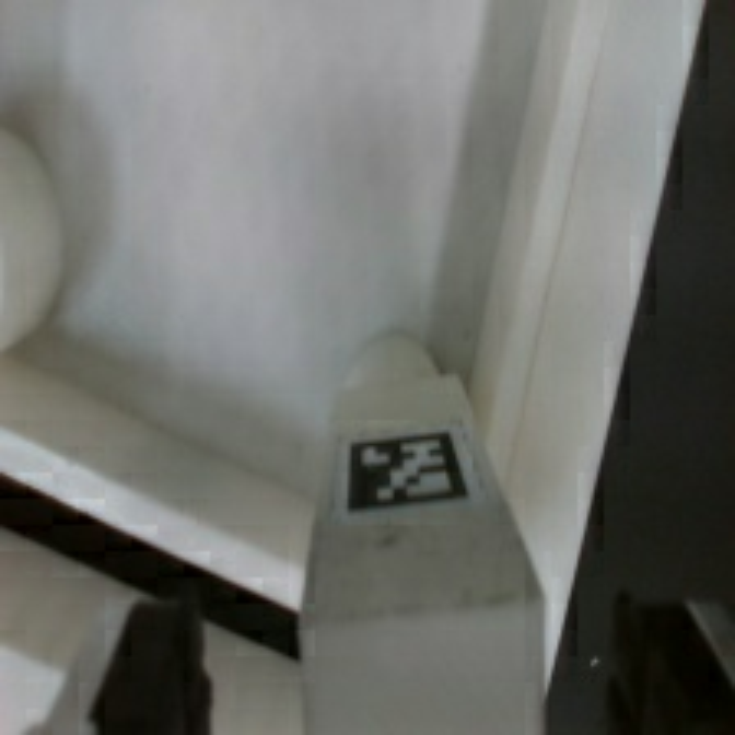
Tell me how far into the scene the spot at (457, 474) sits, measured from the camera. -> 9.1 cm.
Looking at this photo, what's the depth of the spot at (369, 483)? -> 9.1 cm.
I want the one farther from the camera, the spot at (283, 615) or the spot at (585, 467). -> The spot at (283, 615).
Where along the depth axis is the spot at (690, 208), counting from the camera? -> 14.8 cm.
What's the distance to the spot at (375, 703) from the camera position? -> 6.5 cm.
